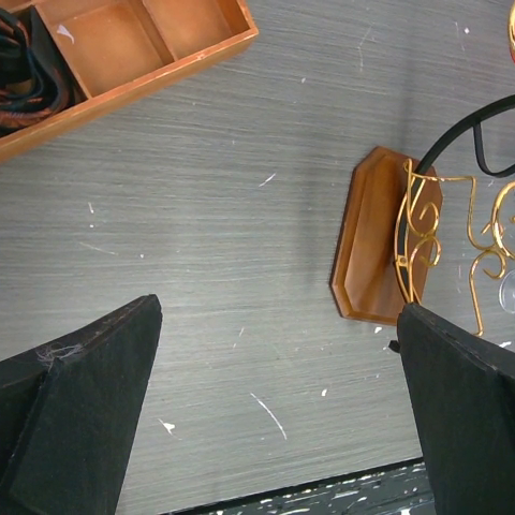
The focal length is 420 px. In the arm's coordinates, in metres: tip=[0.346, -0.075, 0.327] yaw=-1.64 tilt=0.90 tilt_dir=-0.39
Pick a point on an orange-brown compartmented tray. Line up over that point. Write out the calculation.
Orange-brown compartmented tray: pixel (123, 48)
Where the gripper would land: (170, 261)
Offset right in the image ≈ -0.046 m
Offset up in the image ≈ 0.207 m
Image right, in the arm's axes = (cos(yaw), sin(yaw)) = (cos(-1.64), sin(-1.64)) = (-0.069, -0.998)
Image up, in the arm's axes = (-sin(yaw), cos(yaw)) = (0.998, -0.069)
Move = offset right × image right + offset up × image up = -0.046 × (-0.069, -0.998) + 0.207 × (0.998, -0.069) = (0.210, 0.032) m
New position = tip + move = (0.346, -0.075) + (0.210, 0.032) = (0.556, -0.043) m
Length of the move = √(0.210² + 0.032²) = 0.212 m
Lined up before moving (within 0.02 m)? 0.212 ≥ 0.02, so no
